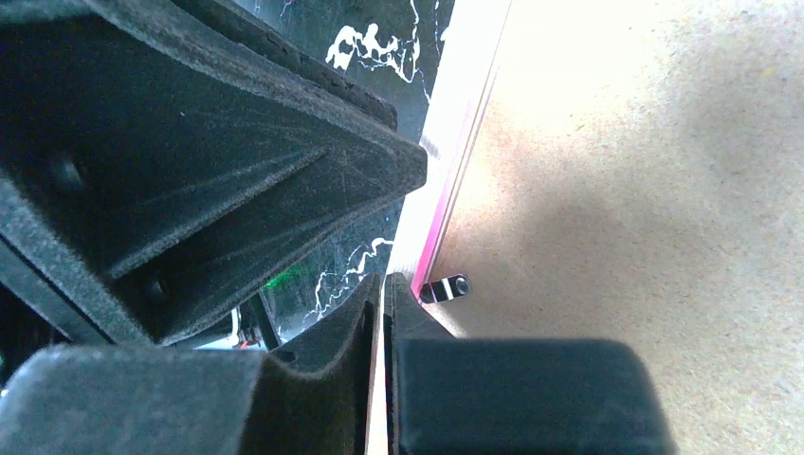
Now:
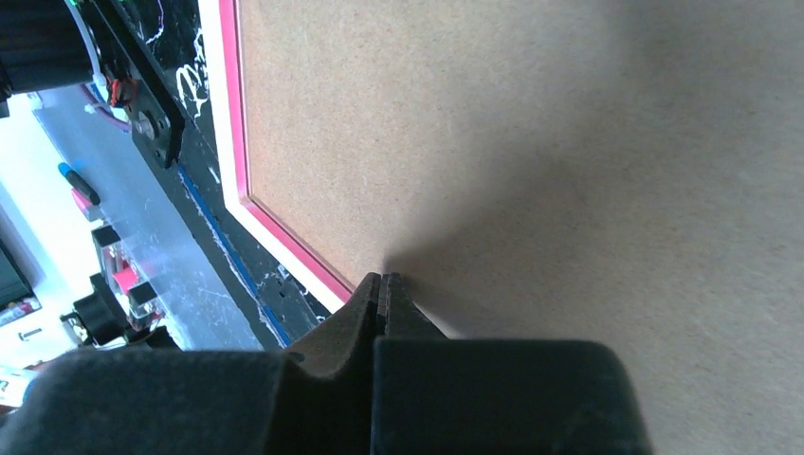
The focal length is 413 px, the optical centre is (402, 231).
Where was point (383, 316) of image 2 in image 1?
on the gripper
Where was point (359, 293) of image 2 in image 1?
on the gripper
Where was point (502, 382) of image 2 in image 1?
on the gripper
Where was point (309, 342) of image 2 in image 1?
on the gripper
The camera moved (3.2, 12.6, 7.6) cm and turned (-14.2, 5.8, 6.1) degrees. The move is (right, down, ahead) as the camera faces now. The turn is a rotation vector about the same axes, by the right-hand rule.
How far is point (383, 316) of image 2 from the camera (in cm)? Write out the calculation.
Same point in image 1: it moves with the camera, so can't triangulate
Depth ≈ 10.2 cm
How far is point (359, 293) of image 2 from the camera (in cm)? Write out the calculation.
Same point in image 1: it moves with the camera, so can't triangulate
Depth ≈ 11.7 cm
